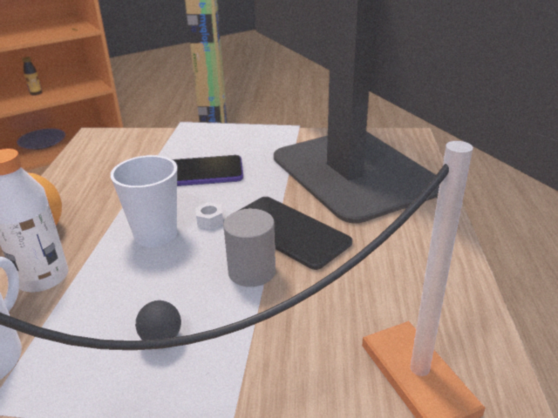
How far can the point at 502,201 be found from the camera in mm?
1806

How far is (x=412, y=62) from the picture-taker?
1.931 feet

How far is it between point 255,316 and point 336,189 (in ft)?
1.28

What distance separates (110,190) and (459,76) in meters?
0.48

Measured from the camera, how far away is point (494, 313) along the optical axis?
0.53m

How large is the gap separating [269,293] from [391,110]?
205.6 cm

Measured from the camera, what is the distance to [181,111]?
8.283ft

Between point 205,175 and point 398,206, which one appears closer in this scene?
point 398,206

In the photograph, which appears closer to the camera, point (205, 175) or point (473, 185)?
point (205, 175)

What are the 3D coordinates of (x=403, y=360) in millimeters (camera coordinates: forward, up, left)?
(464, -131, -107)

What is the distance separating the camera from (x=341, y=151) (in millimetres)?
726

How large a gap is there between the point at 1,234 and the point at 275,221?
0.30 m

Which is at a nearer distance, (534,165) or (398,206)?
(534,165)

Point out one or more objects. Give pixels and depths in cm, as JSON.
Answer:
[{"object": "cup", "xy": [148, 200], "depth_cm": 58.8}, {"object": "bottle", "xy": [28, 227], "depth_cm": 53.2}]

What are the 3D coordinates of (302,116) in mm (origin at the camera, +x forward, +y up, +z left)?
(2440, 422, -109)

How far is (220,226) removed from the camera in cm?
66.4

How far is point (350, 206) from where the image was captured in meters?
0.68

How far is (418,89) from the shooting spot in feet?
1.95
